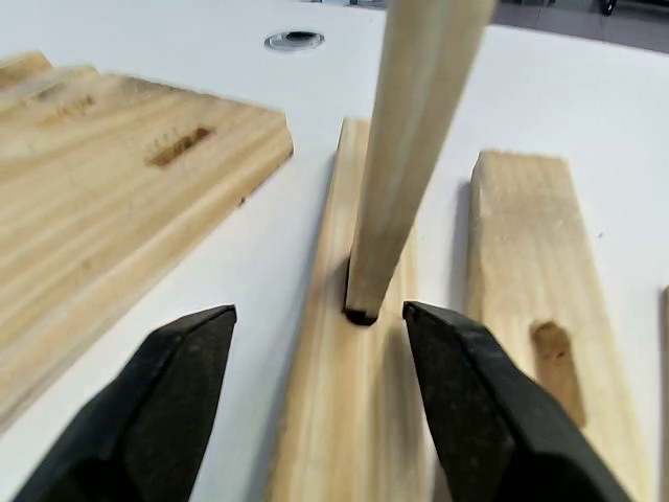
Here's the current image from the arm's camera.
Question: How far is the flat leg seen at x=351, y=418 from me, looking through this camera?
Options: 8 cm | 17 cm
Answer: 8 cm

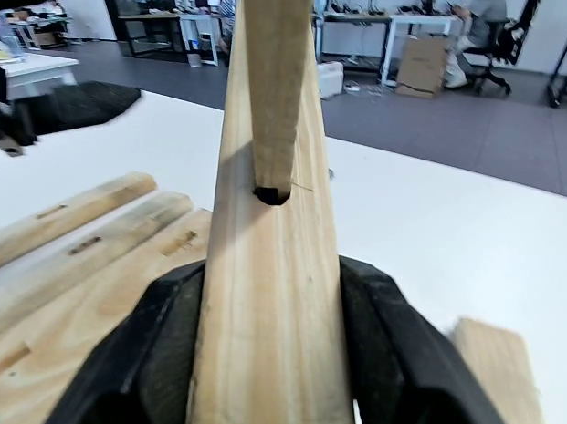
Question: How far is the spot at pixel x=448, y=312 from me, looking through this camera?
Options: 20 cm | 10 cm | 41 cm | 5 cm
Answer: 20 cm

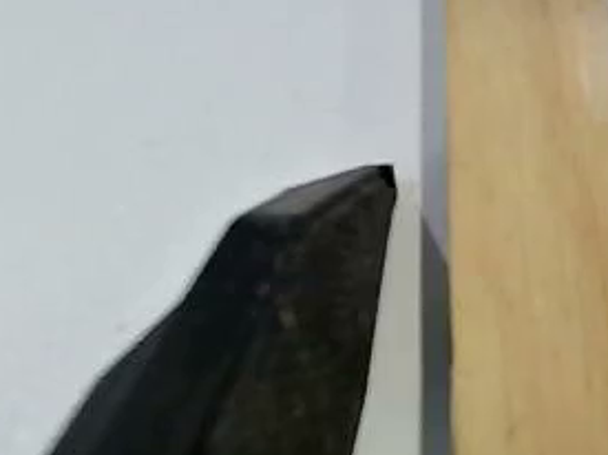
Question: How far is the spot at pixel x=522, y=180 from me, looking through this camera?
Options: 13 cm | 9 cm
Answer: 9 cm

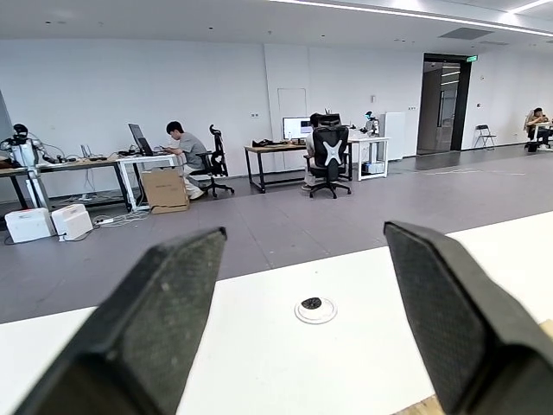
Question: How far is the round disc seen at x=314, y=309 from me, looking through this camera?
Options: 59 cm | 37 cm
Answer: 37 cm

